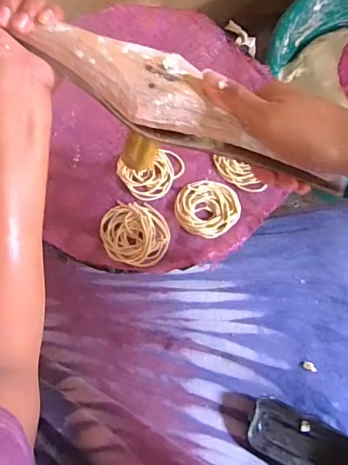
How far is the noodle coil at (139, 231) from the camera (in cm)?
48.5
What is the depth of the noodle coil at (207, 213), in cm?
49.1
